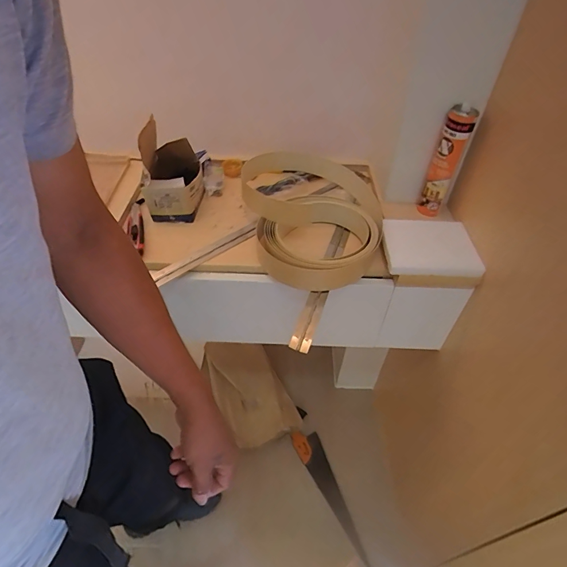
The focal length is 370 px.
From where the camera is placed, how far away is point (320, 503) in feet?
3.63

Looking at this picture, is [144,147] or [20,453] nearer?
[20,453]

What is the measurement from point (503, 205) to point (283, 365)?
112.2cm

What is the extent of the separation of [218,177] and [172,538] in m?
1.00

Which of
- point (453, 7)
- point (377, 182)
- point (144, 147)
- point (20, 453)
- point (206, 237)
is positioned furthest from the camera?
point (377, 182)

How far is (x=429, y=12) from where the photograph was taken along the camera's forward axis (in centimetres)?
44.5

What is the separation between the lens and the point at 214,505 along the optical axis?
107.7cm

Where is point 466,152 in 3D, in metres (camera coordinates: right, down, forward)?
(0.318, -0.228, 0.639)

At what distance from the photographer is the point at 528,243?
26.81 inches

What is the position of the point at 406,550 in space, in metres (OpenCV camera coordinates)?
(0.424, 0.922, 1.273)

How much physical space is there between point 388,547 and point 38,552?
130.5 centimetres

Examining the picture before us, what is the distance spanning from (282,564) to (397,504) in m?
0.51

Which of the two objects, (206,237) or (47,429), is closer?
(47,429)

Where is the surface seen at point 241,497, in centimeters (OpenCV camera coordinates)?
(-12.7, 64.6, 110.8)

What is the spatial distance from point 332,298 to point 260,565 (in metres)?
0.81

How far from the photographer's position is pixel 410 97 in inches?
24.11

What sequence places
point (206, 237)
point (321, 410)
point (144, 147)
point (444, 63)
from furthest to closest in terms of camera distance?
point (321, 410) > point (206, 237) > point (144, 147) > point (444, 63)

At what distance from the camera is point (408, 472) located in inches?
51.92

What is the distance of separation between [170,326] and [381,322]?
45.1cm

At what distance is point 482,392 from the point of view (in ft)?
3.63

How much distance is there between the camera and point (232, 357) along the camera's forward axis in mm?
1360

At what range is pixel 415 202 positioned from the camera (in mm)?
771
